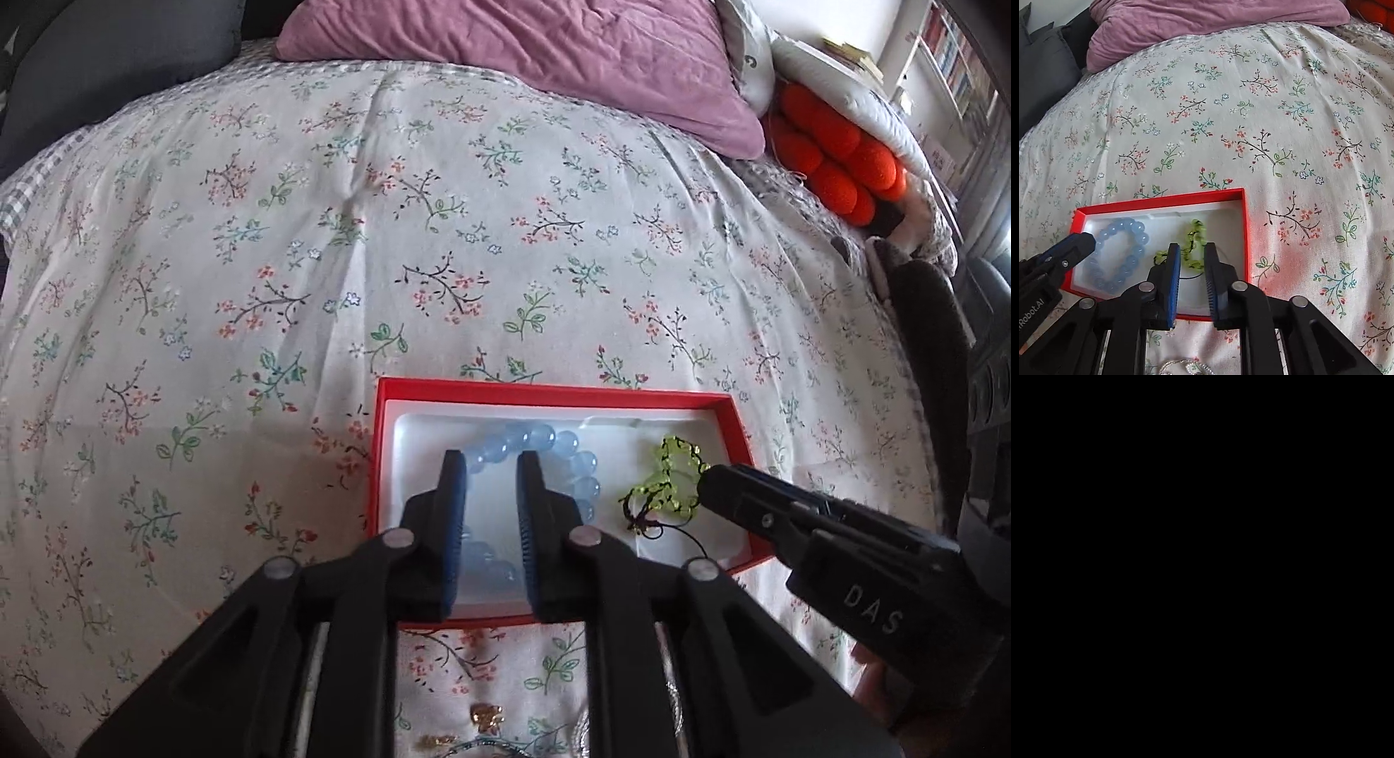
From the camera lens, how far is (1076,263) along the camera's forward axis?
11.6 cm

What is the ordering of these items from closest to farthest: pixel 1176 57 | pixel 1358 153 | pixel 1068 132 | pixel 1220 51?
1. pixel 1358 153
2. pixel 1220 51
3. pixel 1176 57
4. pixel 1068 132

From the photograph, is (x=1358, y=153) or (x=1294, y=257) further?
(x=1358, y=153)

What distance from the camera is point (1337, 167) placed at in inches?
6.89

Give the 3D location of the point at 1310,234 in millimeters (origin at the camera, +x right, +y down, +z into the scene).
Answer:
(95, 41, 157)

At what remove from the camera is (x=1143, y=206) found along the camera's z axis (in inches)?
6.60

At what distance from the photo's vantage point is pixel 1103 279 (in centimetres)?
14.9

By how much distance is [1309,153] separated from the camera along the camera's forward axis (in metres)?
0.19

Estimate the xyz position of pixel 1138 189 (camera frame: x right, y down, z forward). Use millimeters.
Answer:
(-84, 2, 235)

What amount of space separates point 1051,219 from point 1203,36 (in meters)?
0.51

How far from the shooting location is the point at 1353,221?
0.15 m

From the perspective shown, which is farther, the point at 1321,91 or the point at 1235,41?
the point at 1235,41

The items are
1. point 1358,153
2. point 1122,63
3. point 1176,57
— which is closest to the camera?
point 1358,153

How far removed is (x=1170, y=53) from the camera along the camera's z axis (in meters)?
0.32

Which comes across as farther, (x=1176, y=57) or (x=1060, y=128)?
(x=1060, y=128)

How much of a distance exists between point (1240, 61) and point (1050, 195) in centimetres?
41.8

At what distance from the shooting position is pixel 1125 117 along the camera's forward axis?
0.29 meters

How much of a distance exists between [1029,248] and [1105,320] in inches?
14.88

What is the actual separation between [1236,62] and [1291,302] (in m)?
0.32

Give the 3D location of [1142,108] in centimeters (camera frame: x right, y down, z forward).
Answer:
(-10.2, -13.1, 29.1)

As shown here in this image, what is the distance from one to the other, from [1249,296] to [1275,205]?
126mm

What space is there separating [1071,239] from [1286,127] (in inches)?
9.77

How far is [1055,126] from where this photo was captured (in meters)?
0.39
